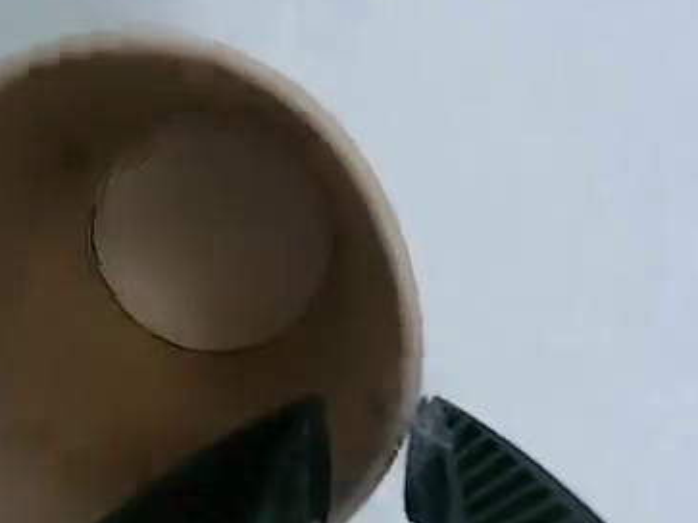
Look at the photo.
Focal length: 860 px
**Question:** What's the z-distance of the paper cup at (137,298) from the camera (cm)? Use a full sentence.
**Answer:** The camera sees the paper cup at (137,298) at a depth of 20.1 cm.

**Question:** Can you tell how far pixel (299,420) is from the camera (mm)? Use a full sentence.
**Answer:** The range from the camera to pixel (299,420) is 133 mm.

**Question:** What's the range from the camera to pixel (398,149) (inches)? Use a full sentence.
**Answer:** The range from the camera to pixel (398,149) is 8.3 in.

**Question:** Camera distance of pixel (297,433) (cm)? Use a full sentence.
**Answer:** Relative to the camera, pixel (297,433) sits at a depth of 12.9 cm.

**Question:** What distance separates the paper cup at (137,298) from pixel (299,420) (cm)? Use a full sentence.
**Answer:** As the crow flies, the paper cup at (137,298) to pixel (299,420) is 8.1 cm.

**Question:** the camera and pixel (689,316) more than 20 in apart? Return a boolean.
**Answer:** False

